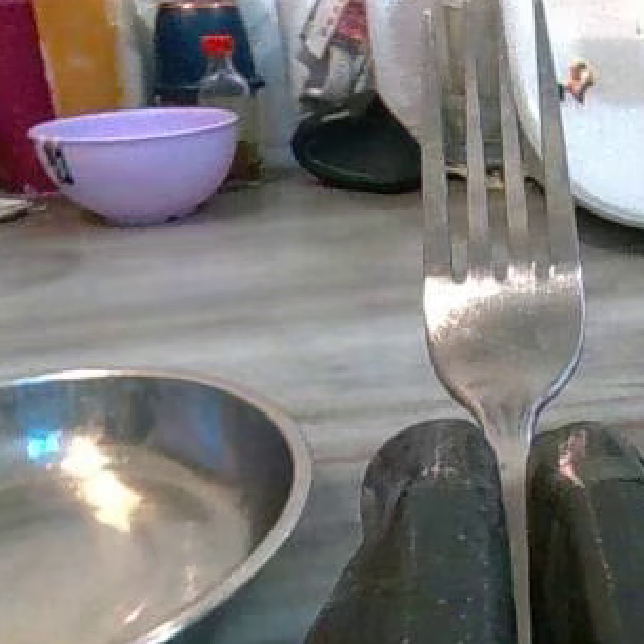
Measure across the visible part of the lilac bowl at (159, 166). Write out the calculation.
Real size ≈ 11.7 cm
Endpoints: (45, 166), (228, 166)
Size in pixels = 228 - 45 = 183 px
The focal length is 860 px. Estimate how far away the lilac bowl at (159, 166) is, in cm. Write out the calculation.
Depth = focal length · real size / size in pixels = 860 · 11.7 / 183 = 55.0 cm
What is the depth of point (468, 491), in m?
0.080
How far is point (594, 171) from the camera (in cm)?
46.8
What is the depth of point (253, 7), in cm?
67.5
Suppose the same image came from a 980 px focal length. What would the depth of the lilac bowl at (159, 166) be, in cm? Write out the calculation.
Depth = focal length · real size / size in pixels = 980 · 11.7 / 183 = 62.7 cm
